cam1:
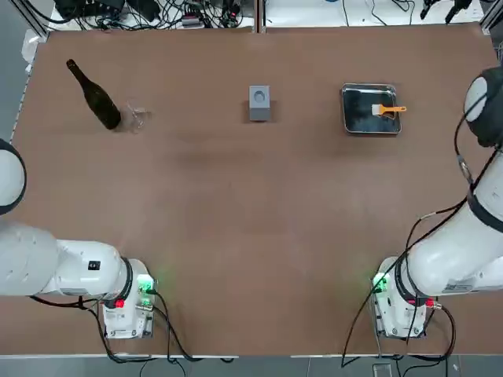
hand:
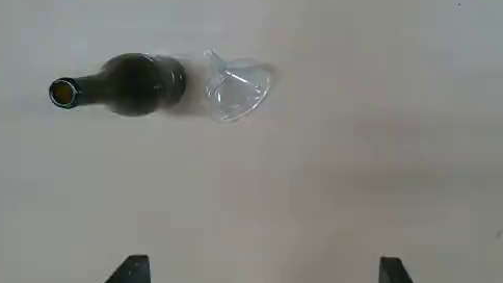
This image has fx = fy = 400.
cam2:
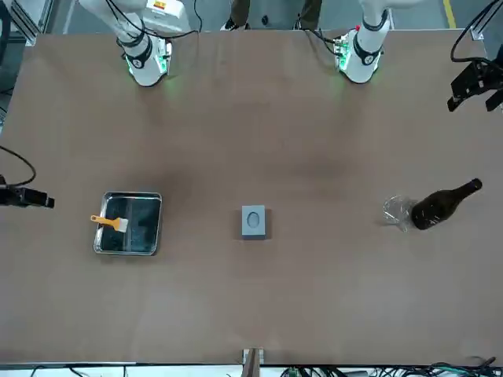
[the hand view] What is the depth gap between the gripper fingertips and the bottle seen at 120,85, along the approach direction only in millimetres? 324 mm
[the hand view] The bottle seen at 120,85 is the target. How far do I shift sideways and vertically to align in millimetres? 195 mm left and 66 mm up
